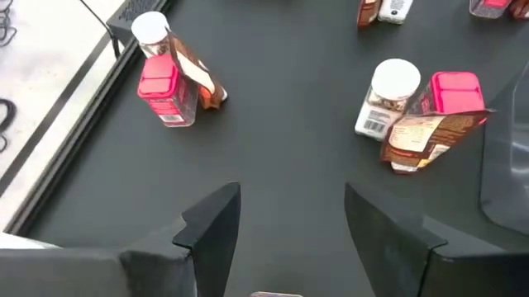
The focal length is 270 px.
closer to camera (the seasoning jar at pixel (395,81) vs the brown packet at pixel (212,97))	The seasoning jar.
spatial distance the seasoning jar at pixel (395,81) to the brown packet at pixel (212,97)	0.228 metres.
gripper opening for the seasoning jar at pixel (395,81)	0.041 metres.
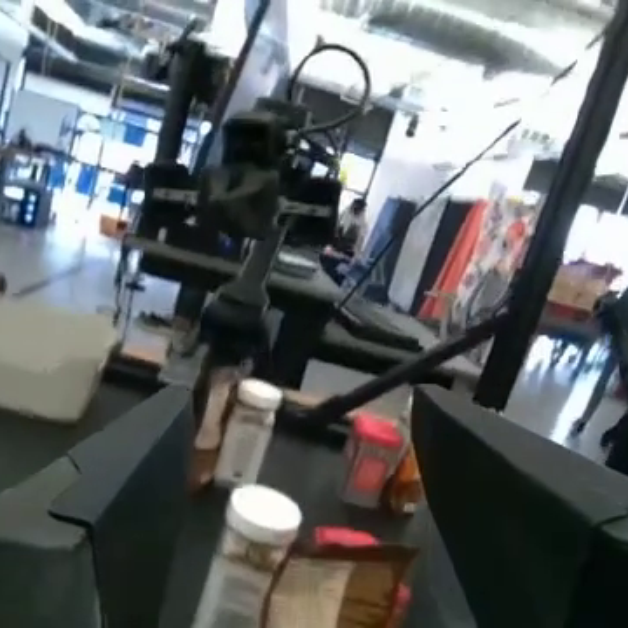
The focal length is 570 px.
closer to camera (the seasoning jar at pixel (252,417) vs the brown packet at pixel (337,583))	The brown packet.
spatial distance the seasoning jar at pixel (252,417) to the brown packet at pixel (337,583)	0.242 metres.
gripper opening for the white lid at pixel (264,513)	0.043 metres.
